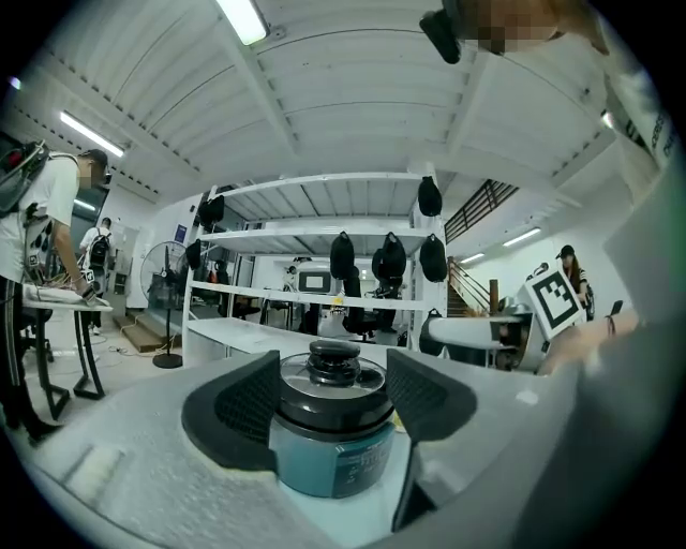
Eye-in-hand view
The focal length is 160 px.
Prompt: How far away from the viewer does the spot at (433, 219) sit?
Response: 91 cm.

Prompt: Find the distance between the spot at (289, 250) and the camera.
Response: 154 cm.

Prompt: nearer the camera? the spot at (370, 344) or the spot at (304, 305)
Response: The spot at (370, 344).

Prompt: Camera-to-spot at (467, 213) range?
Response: 398 cm.

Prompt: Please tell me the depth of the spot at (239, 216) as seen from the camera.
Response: 174 cm.

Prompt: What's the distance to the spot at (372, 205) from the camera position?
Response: 141 cm.

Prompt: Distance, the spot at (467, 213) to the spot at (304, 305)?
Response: 522 cm.

